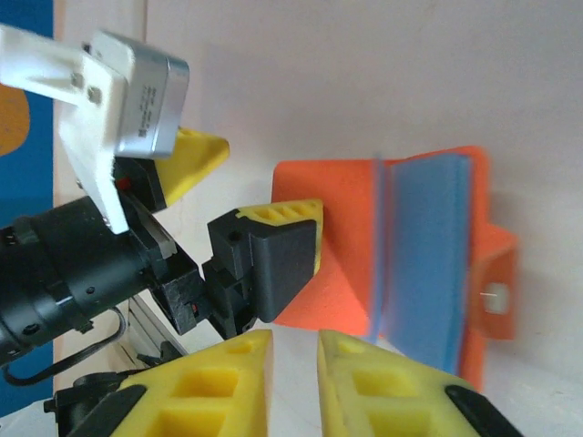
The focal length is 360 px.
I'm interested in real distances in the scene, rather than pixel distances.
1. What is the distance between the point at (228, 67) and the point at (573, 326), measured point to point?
348 mm
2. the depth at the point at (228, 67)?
366 mm
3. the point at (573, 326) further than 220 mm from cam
nope
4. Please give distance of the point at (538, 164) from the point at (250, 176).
231 mm
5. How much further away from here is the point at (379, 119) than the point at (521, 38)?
61 mm
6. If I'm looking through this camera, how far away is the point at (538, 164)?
148 mm
